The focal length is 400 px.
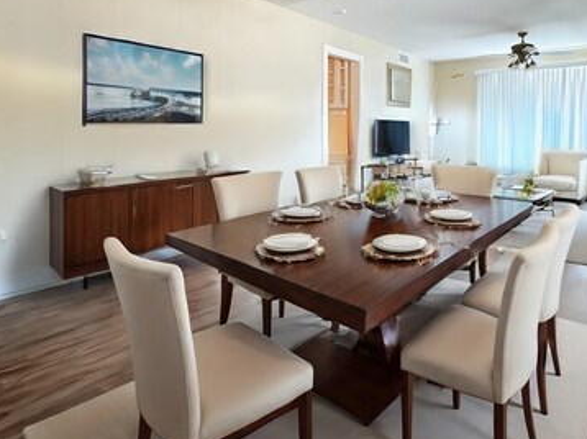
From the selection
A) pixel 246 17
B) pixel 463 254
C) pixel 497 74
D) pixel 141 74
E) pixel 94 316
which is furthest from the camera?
pixel 497 74

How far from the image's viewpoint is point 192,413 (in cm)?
124

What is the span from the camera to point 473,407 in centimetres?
185

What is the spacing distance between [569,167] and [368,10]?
4.28 meters

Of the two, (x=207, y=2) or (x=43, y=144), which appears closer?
(x=43, y=144)

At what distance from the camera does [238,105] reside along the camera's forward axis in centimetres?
446

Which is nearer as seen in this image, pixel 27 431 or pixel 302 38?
pixel 27 431

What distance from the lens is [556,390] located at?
1873 mm

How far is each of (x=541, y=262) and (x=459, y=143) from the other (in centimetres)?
765

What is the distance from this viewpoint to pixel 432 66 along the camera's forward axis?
25.8 ft

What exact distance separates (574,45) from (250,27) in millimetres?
5751

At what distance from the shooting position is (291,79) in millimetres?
4933

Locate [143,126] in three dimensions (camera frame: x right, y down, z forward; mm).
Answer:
(-1305, -884, 3794)

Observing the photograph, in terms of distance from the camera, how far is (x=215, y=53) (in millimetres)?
4136

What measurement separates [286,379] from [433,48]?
688 centimetres

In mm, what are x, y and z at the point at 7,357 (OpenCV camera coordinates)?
(-1487, 697, 2586)

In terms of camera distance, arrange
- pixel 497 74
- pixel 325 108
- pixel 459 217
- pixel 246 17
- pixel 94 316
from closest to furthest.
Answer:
pixel 459 217, pixel 94 316, pixel 246 17, pixel 325 108, pixel 497 74

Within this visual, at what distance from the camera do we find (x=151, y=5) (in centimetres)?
362

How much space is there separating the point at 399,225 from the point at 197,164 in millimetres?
2802

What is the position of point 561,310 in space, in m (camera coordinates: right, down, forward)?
(1.89, 0.63, 2.62)

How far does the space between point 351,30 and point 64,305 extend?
4855 millimetres

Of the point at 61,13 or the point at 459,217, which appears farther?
the point at 61,13

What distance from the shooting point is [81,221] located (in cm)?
324
